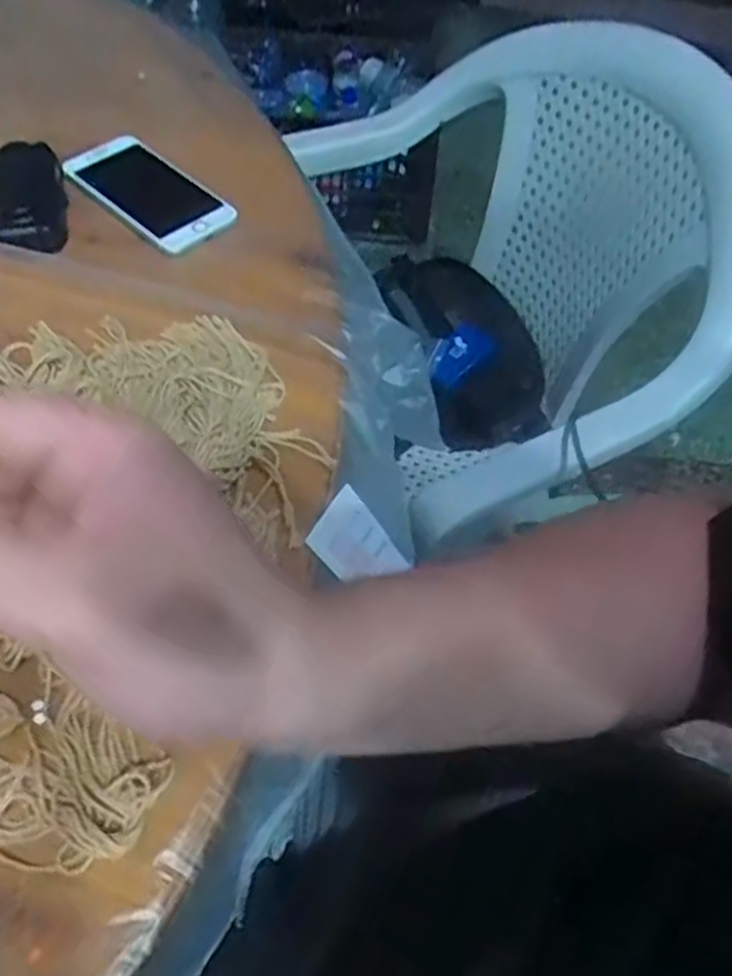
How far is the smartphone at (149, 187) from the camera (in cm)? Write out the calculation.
Edge pixels: (84, 151), (208, 239)
Physical span across the view ≈ 11.0 cm
Span in the image = √((208 - 84)² + (239 - 151)²) = 152 px
Focal length ≈ 770 px
Distance from the camera = focal length × physical span / span in the image = 770 × 11.0 / 152 = 55.7 cm
